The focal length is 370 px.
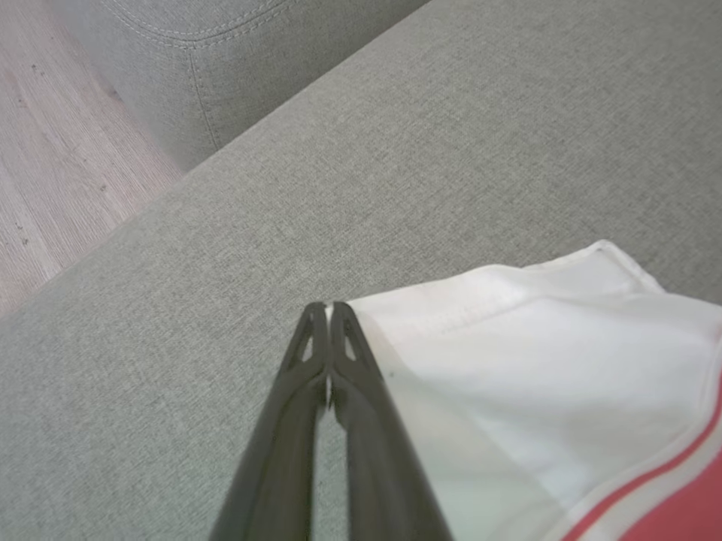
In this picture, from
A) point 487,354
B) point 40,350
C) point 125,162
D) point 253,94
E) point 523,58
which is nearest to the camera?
point 487,354

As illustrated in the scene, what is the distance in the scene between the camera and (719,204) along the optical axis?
6.19 inches

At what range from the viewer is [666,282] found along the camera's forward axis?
0.487 feet

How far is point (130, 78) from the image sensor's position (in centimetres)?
29.3

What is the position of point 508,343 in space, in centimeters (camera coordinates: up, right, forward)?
(-2.7, 5.5, 14.0)

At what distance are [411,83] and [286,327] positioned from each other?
0.456 ft

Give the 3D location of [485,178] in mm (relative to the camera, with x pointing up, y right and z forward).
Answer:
(41, 54, 168)

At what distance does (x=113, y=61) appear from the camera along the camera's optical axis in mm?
298

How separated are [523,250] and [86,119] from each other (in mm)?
793

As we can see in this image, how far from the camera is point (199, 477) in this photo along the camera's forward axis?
13.7 cm

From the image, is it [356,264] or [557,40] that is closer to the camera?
[356,264]

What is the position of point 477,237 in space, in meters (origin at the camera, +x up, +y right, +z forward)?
(0.014, 0.049, 0.159)

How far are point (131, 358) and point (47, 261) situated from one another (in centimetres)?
58.4

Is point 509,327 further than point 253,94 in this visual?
No

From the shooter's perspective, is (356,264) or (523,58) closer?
(356,264)

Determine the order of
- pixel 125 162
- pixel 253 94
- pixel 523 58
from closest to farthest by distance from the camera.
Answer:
pixel 523 58 < pixel 253 94 < pixel 125 162

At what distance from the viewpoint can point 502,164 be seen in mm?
170

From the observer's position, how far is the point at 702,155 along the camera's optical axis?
16.4cm

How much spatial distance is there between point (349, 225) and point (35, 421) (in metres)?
0.170

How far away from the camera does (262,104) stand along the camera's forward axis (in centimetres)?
28.6

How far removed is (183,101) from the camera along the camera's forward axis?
278 millimetres

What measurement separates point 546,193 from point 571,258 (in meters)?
0.030

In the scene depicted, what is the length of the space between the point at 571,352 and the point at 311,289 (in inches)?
3.99
